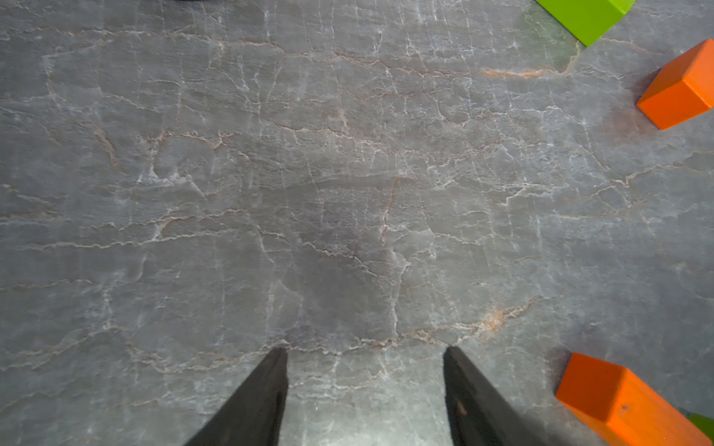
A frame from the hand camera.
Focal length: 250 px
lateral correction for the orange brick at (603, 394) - Right
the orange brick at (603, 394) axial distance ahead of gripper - 0.6 in
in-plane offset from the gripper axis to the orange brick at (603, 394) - 4.9 in to the right, 1.8 in down
